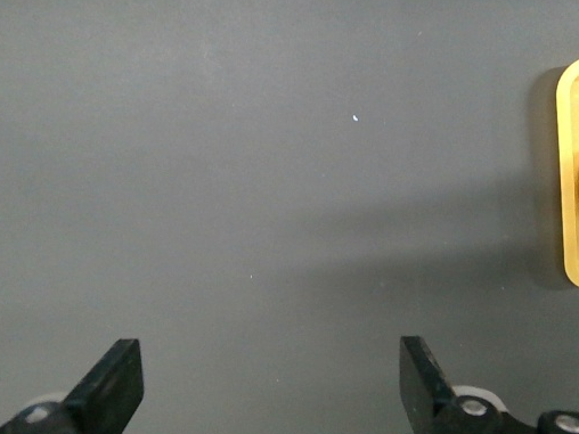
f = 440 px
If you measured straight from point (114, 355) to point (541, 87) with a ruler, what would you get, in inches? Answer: 20.2 inches.
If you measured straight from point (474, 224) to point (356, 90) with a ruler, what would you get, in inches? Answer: 8.3 inches.
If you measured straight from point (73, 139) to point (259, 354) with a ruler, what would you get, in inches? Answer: 13.5 inches.
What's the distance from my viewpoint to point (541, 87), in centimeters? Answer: 47.8 centimeters.
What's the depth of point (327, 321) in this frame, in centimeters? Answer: 55.4 centimeters.
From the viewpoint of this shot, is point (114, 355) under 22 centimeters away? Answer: Yes.
